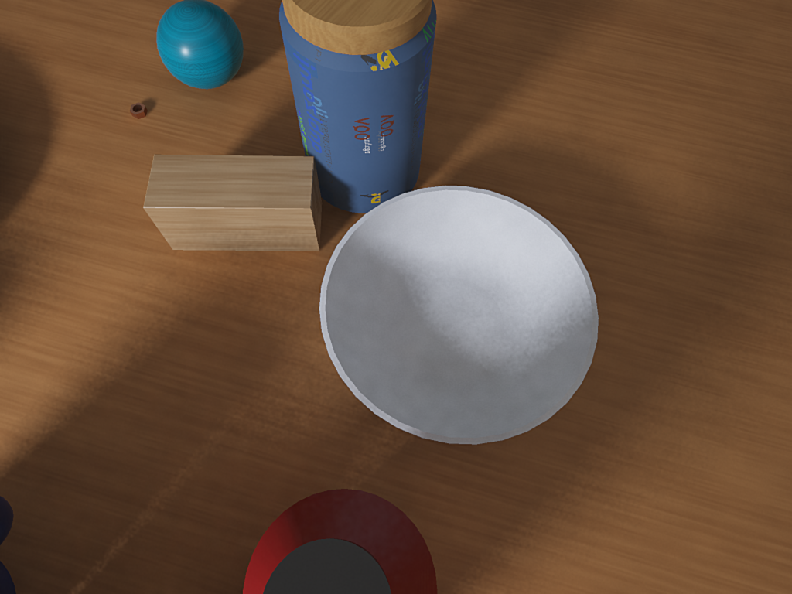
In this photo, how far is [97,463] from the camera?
29.8 centimetres

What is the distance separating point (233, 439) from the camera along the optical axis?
0.305 metres

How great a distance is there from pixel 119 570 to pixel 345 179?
0.239 metres

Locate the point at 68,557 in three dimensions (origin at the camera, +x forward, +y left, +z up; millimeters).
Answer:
(279, 166, -132)

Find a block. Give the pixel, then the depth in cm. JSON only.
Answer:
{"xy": [235, 202], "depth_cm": 30.8}

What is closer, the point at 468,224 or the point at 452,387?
the point at 452,387

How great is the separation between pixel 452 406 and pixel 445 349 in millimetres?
36

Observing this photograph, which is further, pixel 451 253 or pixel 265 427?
pixel 451 253

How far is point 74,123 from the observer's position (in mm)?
388

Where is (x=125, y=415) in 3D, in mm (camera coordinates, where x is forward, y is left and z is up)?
(308, 151, -66)

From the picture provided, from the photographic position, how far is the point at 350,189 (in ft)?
1.101

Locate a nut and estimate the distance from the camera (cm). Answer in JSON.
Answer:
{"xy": [138, 107], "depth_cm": 39.2}

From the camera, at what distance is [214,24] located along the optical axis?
0.360 m

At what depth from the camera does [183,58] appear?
0.361 meters

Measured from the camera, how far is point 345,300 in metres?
0.314

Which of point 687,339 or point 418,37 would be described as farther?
point 687,339

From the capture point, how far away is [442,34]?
1.421 ft

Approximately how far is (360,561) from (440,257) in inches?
9.33

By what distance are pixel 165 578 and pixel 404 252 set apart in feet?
0.712
